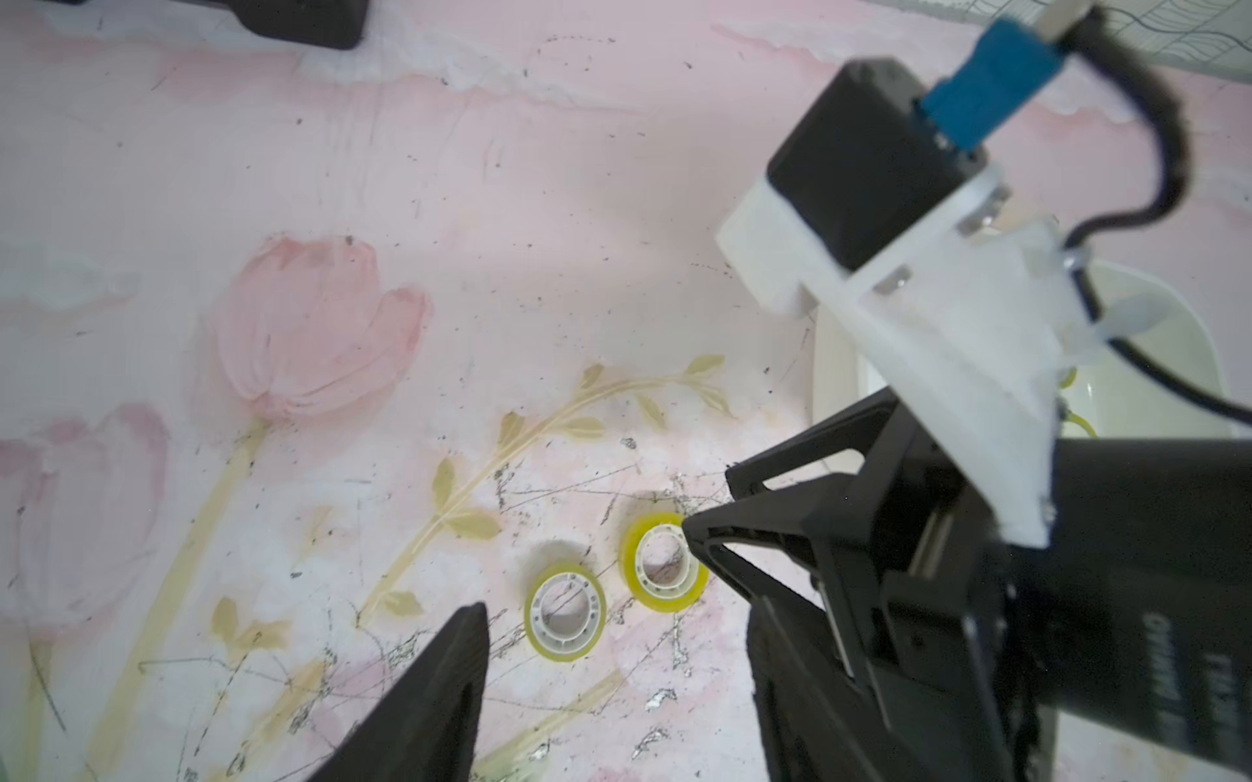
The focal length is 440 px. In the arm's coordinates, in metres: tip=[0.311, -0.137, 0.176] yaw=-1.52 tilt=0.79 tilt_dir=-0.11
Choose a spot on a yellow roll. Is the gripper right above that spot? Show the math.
Yellow roll: pixel (675, 595)
Going straight down, the gripper lands at: (575, 571)
Offset right in the picture: about 0.053 m
Offset up in the picture: about -0.012 m
Picture right, in the arm's axes = (cos(yaw), sin(yaw)) = (cos(-1.52), sin(-1.52)) = (0.051, -0.999)
Picture up, in the arm's axes = (-sin(yaw), cos(yaw)) = (0.999, 0.051)
Move = offset right * picture right + offset up * picture up = 0.053 * (0.051, -0.999) + (-0.012) * (0.999, 0.051) = (-0.009, -0.054) m
New position = tip + move = (0.311, -0.137) + (-0.009, -0.054) = (0.302, -0.191) m
Distance to move = sqrt((-0.009)^2 + (-0.054)^2) = 0.055 m
Lined up (within 0.02 m)? 0.055 >= 0.02, so no
